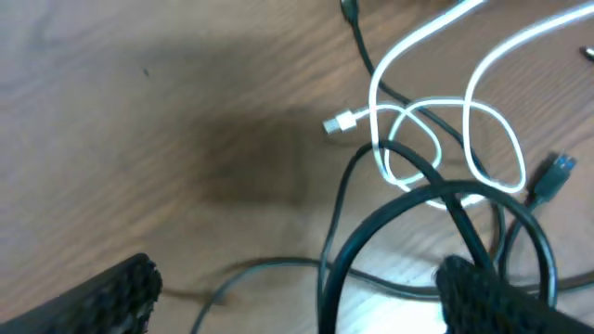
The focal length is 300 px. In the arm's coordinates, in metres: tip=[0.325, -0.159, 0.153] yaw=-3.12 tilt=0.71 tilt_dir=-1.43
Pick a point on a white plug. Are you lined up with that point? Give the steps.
White plug: at (339, 122)
Spot straight below the gripper: (316, 256)
Error right in the picture: about 0.020 m
Error up in the picture: about 0.112 m
Picture right, in the arm's axes = (cos(yaw), sin(yaw)) = (cos(-3.12), sin(-3.12)) = (-1.000, -0.022)
Picture up, in the arm's axes = (-sin(yaw), cos(yaw)) = (0.022, -1.000)
Move = error right * picture right + error up * picture up = 0.020 * (-1.000, -0.022) + 0.112 * (0.022, -1.000) = (-0.018, -0.112) m
Target = tip + move = (0.325, -0.159) + (-0.018, -0.112) = (0.307, -0.271) m
Length of the move = sqrt((-0.018)^2 + (-0.112)^2) = 0.113 m
Lined up (within 0.02 m)? 0.113 >= 0.02, so no
